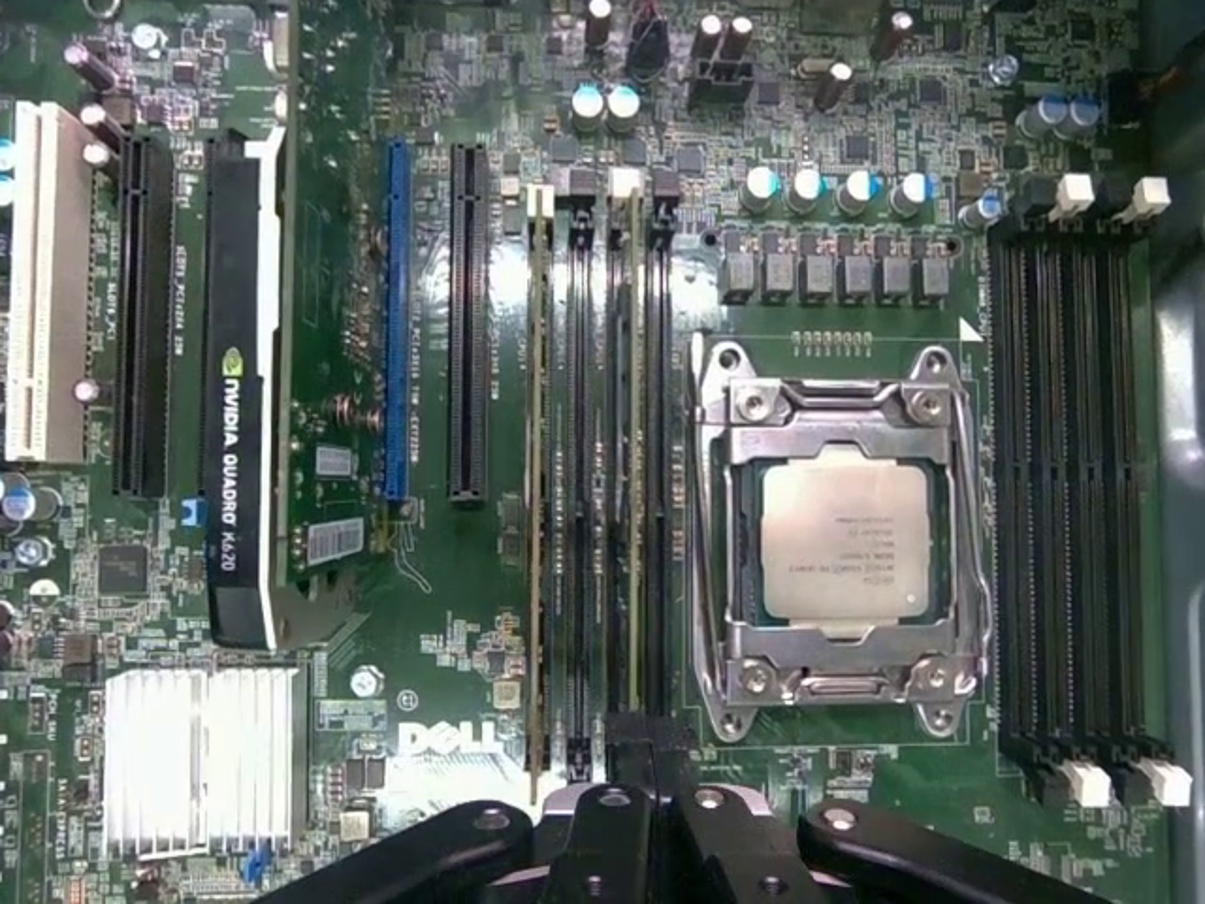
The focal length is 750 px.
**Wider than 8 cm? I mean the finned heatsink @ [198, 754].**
no

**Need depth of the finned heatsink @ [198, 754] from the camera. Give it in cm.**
That's 17.5 cm.

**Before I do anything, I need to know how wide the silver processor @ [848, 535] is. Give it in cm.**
Best guess: 4.5 cm.

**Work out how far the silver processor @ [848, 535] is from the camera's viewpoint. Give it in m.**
About 0.188 m.

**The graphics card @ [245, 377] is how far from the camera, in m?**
It's 0.122 m away.

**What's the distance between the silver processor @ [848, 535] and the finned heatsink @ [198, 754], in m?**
Around 0.167 m.

